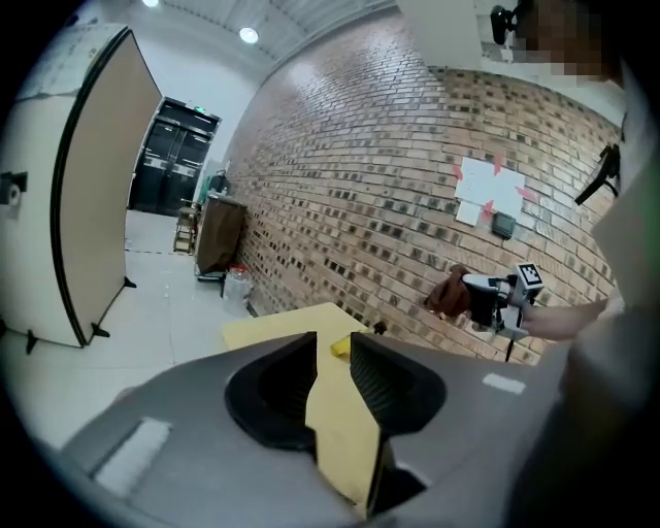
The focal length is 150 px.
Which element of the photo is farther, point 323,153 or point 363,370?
point 323,153

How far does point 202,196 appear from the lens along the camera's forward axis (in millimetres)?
2274

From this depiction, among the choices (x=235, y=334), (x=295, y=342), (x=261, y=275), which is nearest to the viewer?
(x=295, y=342)

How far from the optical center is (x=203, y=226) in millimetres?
1372

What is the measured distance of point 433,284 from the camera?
59.7 cm

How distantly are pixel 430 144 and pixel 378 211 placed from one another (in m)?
0.46

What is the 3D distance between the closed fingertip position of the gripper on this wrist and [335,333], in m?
0.58

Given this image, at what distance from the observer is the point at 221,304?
1449mm

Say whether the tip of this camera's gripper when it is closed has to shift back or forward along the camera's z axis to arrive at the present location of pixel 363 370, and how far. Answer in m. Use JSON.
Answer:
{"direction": "back", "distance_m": 0.021}

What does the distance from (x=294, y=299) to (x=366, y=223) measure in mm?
743

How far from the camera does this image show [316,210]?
1046 millimetres

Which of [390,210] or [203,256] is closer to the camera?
[390,210]

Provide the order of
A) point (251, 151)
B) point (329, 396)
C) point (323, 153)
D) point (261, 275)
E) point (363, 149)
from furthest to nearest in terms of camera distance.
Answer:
point (251, 151), point (261, 275), point (323, 153), point (363, 149), point (329, 396)

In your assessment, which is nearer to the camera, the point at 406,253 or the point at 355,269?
the point at 406,253

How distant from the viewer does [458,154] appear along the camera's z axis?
0.53 m

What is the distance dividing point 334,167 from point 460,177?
0.76 meters

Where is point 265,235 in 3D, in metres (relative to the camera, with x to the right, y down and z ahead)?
(-0.651, -0.228, 1.443)

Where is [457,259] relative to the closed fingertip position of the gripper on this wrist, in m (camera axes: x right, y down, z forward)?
(0.512, -0.051, 0.434)

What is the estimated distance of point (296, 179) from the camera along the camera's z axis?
4.014ft

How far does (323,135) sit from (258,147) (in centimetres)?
146.7

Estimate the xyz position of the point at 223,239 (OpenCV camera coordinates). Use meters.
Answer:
(-1.209, -0.213, 1.517)

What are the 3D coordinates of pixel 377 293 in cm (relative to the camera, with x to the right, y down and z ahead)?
(22.9, 17.3, 74.9)

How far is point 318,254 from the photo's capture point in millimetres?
1007

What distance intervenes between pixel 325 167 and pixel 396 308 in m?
1.03

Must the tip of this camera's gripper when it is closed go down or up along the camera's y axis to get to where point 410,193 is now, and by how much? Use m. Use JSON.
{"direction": "up", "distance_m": 0.372}

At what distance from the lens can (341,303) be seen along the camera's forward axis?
0.87 meters

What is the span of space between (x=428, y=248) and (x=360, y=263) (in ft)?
1.13
